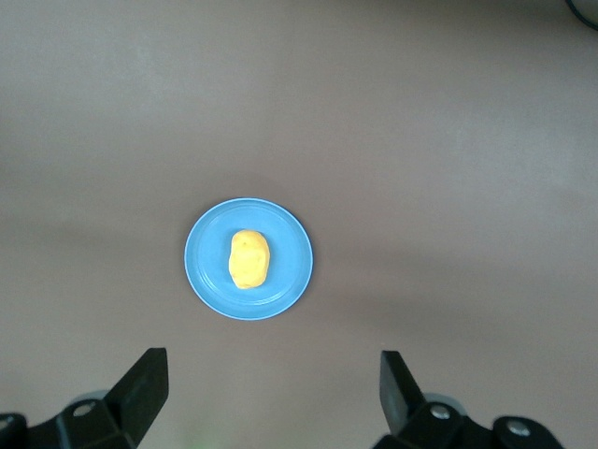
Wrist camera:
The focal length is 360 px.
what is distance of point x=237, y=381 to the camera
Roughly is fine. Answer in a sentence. The camera sees point x=237, y=381 at a depth of 63 centimeters.
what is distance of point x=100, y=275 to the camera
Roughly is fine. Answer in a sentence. The camera sees point x=100, y=275 at a depth of 59 centimeters.
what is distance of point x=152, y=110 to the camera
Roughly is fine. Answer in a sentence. The camera sees point x=152, y=110 at a depth of 54 centimeters.
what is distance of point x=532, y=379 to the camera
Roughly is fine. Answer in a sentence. The camera sees point x=532, y=379 at a depth of 64 centimeters.
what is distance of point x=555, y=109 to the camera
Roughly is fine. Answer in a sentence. The camera sees point x=555, y=109 at a depth of 55 centimeters.
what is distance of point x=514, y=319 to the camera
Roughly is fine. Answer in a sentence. The camera sees point x=514, y=319 at a depth of 62 centimeters.
